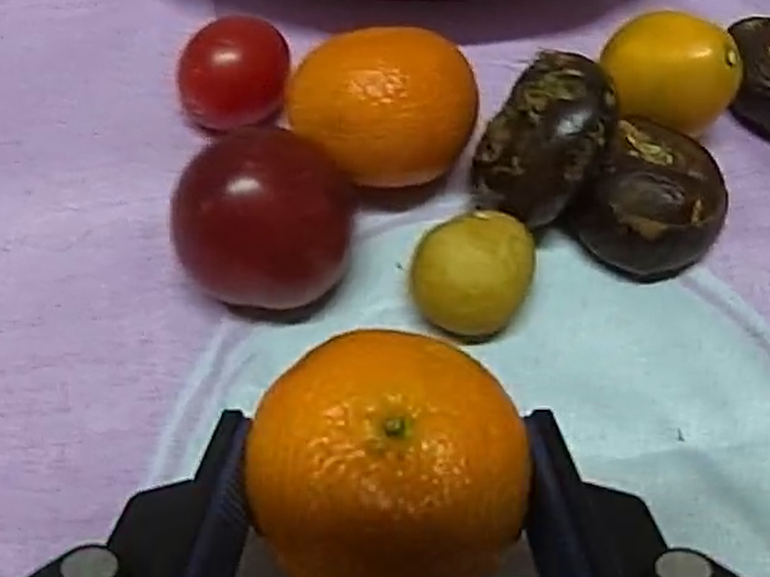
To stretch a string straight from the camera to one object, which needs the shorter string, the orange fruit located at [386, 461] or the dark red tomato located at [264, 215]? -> the orange fruit
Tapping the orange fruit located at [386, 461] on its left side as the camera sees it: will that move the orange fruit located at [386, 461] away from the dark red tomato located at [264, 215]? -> yes
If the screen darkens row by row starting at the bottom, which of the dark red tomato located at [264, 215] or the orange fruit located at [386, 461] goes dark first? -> the orange fruit
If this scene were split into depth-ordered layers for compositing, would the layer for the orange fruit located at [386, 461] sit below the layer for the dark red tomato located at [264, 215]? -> no
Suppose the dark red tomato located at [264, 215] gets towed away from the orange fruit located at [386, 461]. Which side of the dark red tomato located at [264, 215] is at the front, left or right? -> left
